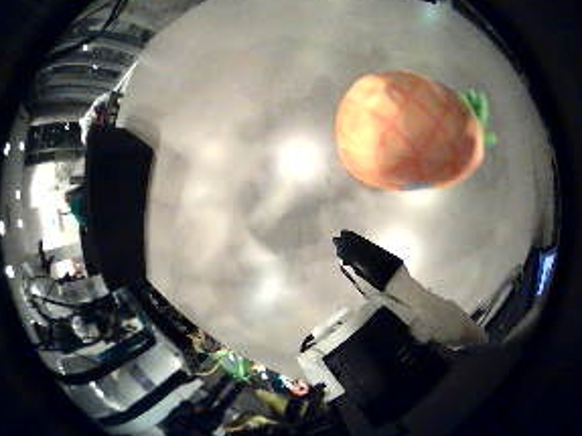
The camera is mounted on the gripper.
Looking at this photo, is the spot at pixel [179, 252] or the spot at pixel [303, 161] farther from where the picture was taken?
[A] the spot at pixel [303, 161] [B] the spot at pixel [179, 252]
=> [B] the spot at pixel [179, 252]
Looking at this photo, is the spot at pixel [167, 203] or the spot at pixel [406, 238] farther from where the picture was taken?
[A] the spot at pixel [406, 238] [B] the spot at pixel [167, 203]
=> [B] the spot at pixel [167, 203]
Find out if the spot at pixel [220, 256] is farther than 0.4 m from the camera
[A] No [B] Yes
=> [A] No
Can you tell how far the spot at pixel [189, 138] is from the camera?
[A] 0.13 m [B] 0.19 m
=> [B] 0.19 m
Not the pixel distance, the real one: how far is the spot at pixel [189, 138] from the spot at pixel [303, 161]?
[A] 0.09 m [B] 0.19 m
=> [B] 0.19 m
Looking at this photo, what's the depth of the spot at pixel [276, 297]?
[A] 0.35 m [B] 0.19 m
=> [B] 0.19 m
